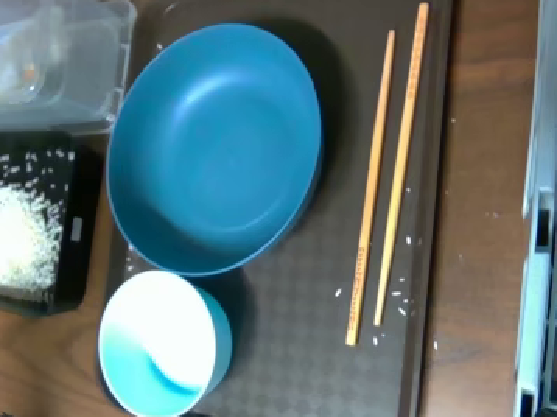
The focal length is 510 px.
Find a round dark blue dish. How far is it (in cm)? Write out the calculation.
Location: (217, 136)
Opposite edges: (214, 27), (214, 273)
Size in the image = 273 - 27 = 246 px
Actual size ~ 19.7 cm
Distance = focal length * actual size / size in the image = 510 * 19.7 / 246 = 40.8 cm
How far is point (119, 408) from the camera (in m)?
0.477
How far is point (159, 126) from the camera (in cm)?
45.2
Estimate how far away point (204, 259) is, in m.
0.418
